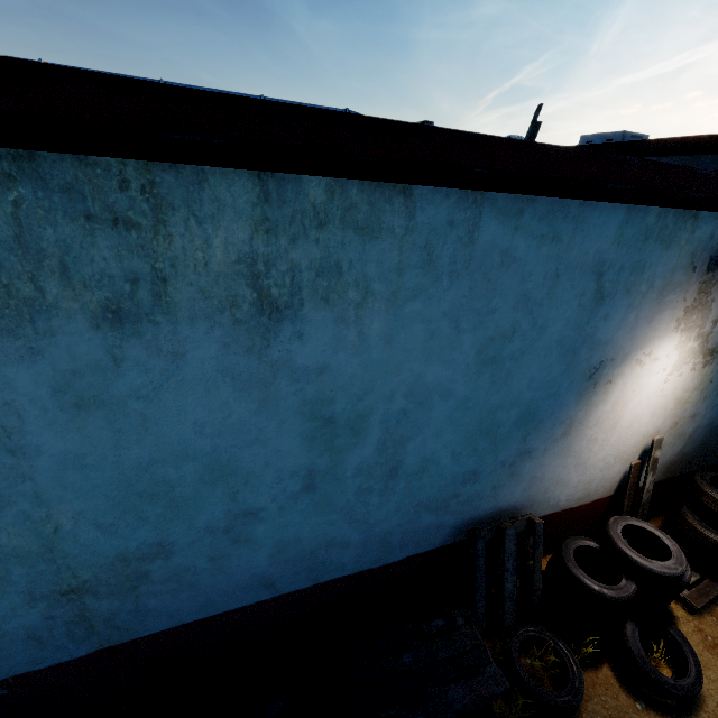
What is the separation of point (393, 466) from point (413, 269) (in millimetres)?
1527

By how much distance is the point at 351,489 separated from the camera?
2.77 m

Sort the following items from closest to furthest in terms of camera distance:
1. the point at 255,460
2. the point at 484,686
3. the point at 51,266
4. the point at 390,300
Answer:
the point at 51,266, the point at 390,300, the point at 255,460, the point at 484,686

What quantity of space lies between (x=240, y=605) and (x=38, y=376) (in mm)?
2319

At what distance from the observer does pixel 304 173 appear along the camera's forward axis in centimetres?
167

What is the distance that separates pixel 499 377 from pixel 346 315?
1.41 m

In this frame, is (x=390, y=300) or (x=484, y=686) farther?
(x=484, y=686)

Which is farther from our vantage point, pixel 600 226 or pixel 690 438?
pixel 690 438

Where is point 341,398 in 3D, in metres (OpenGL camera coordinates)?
(-0.11, -0.26, -2.36)

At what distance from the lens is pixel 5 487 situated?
73.6 inches

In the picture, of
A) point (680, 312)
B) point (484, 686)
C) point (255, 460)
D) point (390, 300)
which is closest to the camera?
point (390, 300)

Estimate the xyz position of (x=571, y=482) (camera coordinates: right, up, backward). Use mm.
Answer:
(2304, -1343, -3891)

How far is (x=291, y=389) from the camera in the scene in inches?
86.8

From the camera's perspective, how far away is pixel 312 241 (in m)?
1.87

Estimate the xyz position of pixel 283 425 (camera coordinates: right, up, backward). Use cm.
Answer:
(-48, -43, -230)

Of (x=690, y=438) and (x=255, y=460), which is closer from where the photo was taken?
(x=255, y=460)

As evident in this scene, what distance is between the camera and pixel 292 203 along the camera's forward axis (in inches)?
69.2

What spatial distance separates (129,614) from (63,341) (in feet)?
6.84

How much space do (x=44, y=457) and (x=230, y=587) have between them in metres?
1.67

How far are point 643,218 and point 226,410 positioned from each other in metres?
3.16

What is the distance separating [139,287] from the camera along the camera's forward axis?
1689mm

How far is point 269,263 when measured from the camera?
1842mm

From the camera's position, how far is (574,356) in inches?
118
